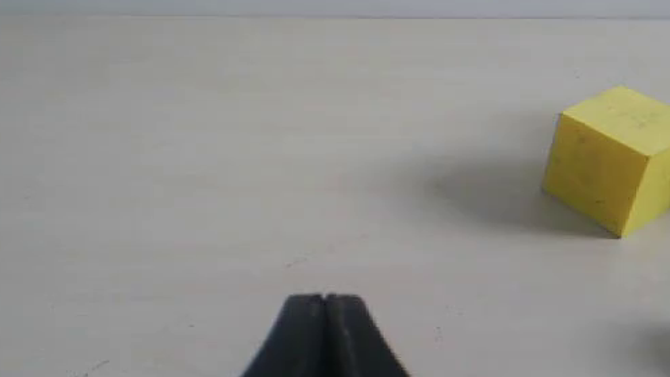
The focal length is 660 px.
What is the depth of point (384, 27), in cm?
64.6
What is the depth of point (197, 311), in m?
0.349
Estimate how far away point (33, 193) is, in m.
0.430
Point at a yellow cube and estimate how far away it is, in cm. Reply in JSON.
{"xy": [624, 150], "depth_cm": 37.4}
